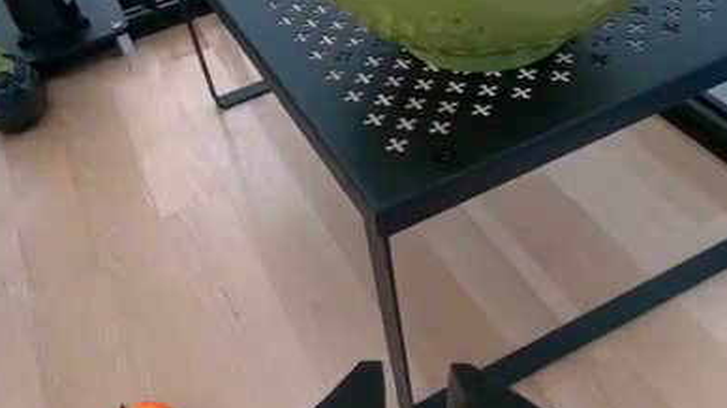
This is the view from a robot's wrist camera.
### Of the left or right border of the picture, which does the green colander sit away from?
left

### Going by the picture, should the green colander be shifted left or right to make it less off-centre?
left

